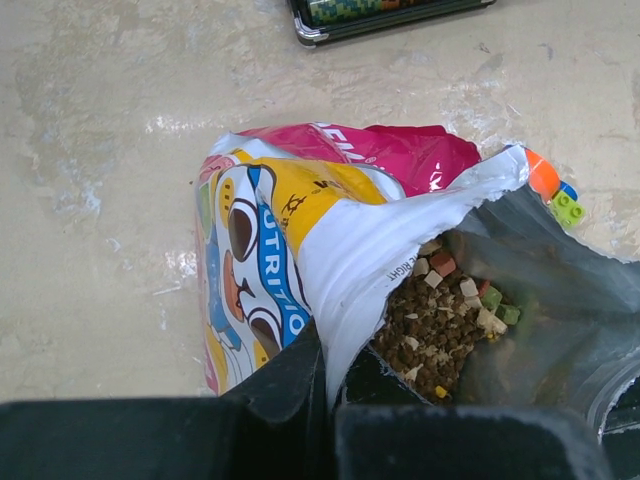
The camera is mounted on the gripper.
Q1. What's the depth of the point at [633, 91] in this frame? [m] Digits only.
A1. 0.428

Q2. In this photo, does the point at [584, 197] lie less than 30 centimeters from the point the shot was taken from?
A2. No

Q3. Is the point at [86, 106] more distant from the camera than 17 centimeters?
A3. Yes

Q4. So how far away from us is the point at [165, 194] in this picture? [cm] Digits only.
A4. 42.0

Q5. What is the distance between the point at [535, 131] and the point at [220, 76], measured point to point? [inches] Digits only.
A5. 12.7

